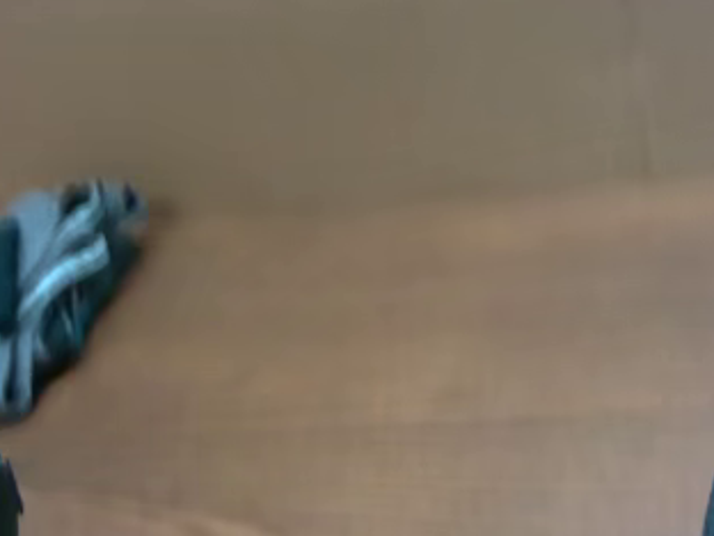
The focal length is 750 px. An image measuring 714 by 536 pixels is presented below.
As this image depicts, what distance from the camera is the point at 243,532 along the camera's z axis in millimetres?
461

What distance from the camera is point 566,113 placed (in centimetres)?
61.9

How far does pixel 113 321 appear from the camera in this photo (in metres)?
0.735

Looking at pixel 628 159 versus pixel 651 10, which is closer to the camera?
pixel 651 10

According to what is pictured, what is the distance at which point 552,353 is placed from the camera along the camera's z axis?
50.0 cm

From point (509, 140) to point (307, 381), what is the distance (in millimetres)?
278

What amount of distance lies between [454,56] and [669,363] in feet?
1.018

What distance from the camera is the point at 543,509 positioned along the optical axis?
406 mm

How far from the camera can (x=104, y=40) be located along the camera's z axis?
2.486ft

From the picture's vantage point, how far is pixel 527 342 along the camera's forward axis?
516mm

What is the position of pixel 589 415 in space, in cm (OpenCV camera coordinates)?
(13.8, 8.7, 44.6)

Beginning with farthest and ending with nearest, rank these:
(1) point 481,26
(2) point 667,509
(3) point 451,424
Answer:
1. (1) point 481,26
2. (3) point 451,424
3. (2) point 667,509

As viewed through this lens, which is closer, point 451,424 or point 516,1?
point 451,424

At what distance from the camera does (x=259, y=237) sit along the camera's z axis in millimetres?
785

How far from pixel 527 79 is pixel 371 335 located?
0.819 feet

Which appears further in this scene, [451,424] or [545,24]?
[545,24]

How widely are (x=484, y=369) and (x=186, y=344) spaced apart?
10.92 inches

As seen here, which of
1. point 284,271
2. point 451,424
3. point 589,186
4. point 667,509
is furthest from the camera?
point 284,271

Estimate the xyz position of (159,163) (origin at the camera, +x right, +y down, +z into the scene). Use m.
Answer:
(-0.226, -0.120, 0.844)

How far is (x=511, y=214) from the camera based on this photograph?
65.6 cm

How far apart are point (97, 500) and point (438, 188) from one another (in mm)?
399

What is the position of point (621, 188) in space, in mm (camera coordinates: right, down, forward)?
(228, -68, 634)

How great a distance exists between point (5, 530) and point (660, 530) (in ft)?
1.158
